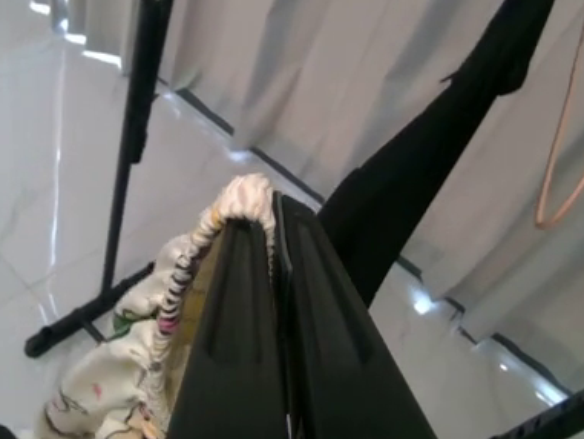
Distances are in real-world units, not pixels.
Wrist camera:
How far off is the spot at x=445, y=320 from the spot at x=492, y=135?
54cm
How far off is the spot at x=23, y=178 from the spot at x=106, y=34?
77cm
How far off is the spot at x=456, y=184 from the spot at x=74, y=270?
102cm
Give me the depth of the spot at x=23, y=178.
131cm
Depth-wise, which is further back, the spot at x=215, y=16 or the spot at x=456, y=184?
the spot at x=215, y=16
